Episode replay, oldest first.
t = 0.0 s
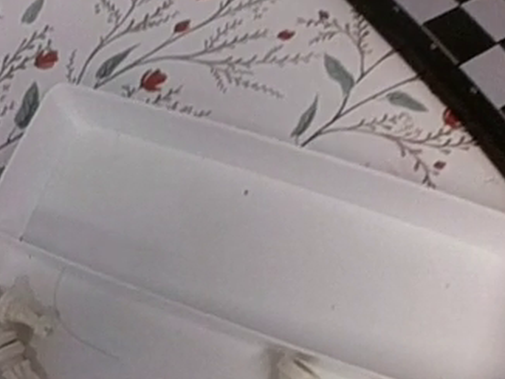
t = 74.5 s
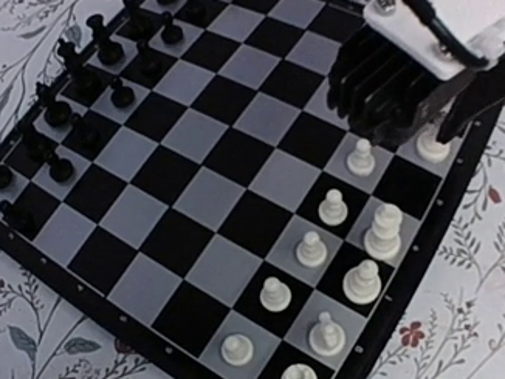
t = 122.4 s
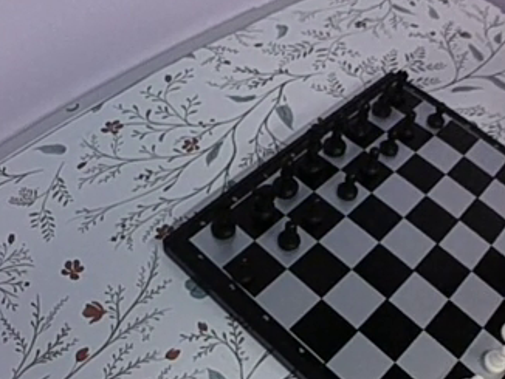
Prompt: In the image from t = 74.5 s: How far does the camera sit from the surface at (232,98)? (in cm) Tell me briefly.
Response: 33.3 cm from the camera.

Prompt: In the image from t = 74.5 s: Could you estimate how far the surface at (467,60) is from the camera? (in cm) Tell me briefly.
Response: Depth: 14.7 cm.

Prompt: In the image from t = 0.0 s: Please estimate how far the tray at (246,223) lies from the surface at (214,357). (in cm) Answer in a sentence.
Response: My estimate is 6.5 cm.

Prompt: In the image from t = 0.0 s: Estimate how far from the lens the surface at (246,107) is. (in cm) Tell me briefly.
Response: Roughly 27.8 cm.

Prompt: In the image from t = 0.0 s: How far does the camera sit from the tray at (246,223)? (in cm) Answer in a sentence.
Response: The tray at (246,223) sits about 24.9 cm away.

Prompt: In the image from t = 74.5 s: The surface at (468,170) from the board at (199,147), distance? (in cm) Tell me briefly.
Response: Roughly 16.1 cm in a straight line.

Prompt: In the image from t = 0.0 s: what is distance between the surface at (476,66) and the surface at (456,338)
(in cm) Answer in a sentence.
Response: It comes to 14.3 cm.

